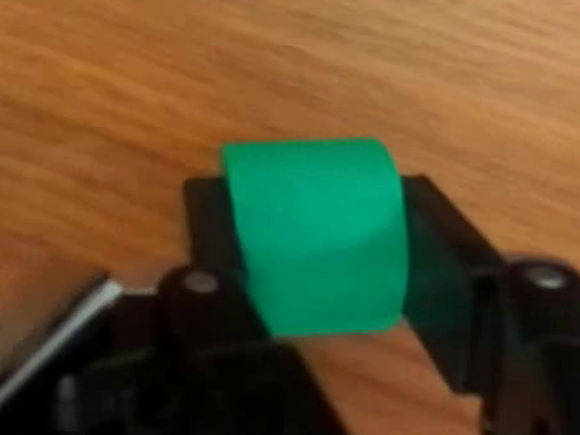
### Between point (5, 29) and the small curved-faced green block at (319, 237), which is at greater depth?
Point (5, 29) lies farther out.

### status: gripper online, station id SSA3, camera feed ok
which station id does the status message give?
station id SSA3

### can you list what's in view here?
there's a green block, a black two-fingered gripper and a wood-grain surface.

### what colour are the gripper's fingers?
the gripper's fingers are black.

### Could you check which is nearer to the camera, point (382, 37) or point (472, 316)?
It's point (472, 316).

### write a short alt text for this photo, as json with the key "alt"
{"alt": "a green block with a curved face between two black gripper fingers over a wood-grain surface"}

